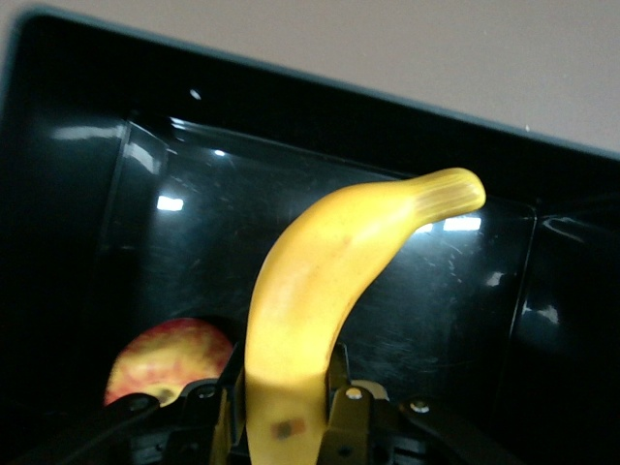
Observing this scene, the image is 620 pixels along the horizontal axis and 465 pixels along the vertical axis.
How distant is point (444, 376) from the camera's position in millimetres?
268

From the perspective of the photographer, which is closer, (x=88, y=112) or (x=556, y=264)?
(x=88, y=112)

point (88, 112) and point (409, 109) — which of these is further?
point (88, 112)

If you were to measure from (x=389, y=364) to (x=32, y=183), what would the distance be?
24.0cm

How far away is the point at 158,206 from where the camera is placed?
25.5 cm

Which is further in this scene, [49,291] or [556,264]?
[556,264]

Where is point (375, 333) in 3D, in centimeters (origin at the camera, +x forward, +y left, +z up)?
(26.5, -4.4, -6.9)

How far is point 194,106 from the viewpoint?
8.95 inches

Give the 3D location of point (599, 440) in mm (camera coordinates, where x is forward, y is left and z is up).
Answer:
(203, -156, -111)

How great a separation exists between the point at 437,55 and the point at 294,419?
258 mm

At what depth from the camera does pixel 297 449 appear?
0.428ft

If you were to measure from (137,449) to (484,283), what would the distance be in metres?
0.241

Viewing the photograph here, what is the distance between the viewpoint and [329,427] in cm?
9.5

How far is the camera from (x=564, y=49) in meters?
0.274

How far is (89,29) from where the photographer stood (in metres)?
0.163

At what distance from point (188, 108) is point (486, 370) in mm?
272

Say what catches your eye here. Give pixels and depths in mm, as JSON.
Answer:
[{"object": "apple", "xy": [170, 358], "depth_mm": 194}, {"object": "banana", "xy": [319, 292], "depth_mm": 131}]

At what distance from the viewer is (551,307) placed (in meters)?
0.247
